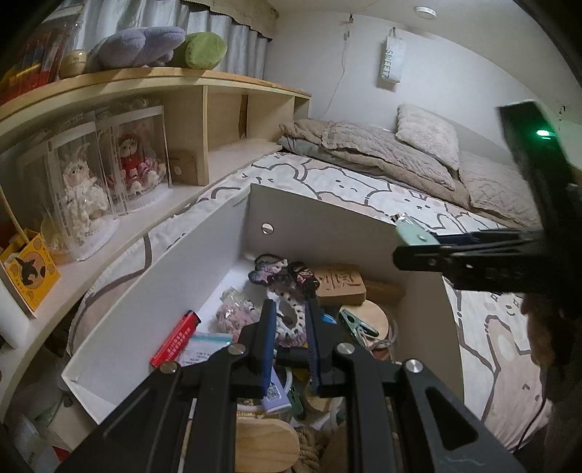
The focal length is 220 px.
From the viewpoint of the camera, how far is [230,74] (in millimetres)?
412

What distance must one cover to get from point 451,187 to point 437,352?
980 mm

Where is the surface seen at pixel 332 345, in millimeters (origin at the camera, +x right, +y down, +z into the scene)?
(17, 37, 80)

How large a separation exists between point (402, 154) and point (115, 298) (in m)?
1.103

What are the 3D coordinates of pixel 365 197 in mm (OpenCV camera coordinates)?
(245, -169, 679)

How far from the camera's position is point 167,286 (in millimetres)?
179

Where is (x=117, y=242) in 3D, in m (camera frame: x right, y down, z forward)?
(-0.303, -0.014, 0.310)

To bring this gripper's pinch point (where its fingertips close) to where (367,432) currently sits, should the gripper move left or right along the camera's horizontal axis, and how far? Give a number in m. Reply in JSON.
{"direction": "right", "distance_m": 0.020}

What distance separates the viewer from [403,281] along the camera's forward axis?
30.2 cm

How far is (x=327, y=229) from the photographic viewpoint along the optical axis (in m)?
0.302

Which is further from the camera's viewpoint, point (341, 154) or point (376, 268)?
point (341, 154)

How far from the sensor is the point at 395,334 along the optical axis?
26.1 cm

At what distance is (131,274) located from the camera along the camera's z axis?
0.279 meters

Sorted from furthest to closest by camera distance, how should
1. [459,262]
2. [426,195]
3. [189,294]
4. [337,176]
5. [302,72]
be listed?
[302,72], [426,195], [337,176], [189,294], [459,262]

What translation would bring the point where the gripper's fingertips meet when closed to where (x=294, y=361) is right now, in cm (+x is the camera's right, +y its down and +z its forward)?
(0.6, 7.3, 6.7)

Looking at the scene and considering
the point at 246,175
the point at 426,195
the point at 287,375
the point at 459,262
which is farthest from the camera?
the point at 426,195

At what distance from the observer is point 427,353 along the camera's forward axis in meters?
0.175

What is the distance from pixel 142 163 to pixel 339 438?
575mm

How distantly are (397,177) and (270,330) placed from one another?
3.187 ft

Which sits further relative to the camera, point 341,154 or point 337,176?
point 341,154

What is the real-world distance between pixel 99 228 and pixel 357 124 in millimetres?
1085

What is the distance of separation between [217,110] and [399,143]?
2.819 ft

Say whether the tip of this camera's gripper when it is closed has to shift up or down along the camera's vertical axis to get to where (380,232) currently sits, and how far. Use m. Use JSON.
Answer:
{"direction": "up", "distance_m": 0.058}

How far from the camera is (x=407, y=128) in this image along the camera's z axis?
0.889 metres

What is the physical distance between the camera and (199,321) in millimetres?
228

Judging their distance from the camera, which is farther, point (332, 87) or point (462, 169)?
point (332, 87)

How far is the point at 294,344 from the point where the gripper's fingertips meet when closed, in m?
0.115
